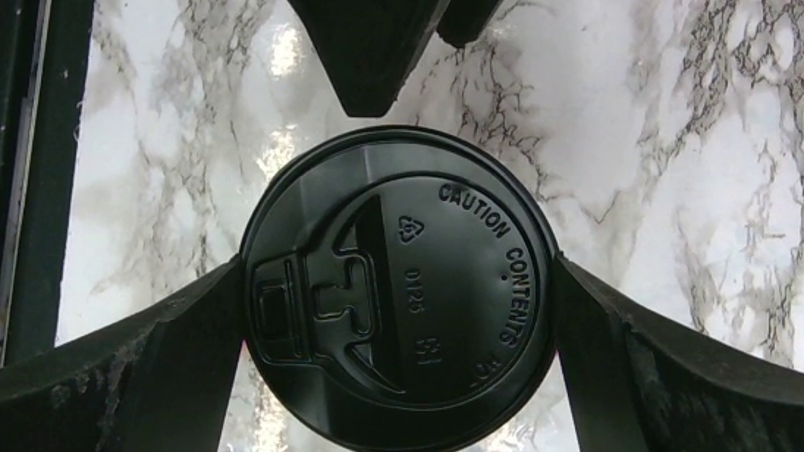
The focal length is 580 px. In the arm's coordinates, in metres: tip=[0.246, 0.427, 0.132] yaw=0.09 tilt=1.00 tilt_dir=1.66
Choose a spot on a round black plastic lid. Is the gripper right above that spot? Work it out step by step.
Round black plastic lid: pixel (398, 251)
Going straight down, the gripper lands at: (397, 278)
Gap right in the image ≈ 0.001 m
Gap up in the image ≈ 0.007 m
Image right, in the arm's axes = (cos(yaw), sin(yaw)) = (cos(0.09), sin(0.09)) = (0.996, 0.090)
Image up, in the arm's axes = (-sin(yaw), cos(yaw)) = (-0.090, 0.996)
Move = gap right × image right + gap up × image up = 0.001 × (0.996, 0.090) + 0.007 × (-0.090, 0.996) = (0.000, 0.007) m
New position = tip + move = (0.246, 0.427) + (0.000, 0.007) = (0.246, 0.434) m
Length of the move = √(0.000² + 0.007²) = 0.007 m
Lined up (within 0.02 m)? 0.007 < 0.02, so yes
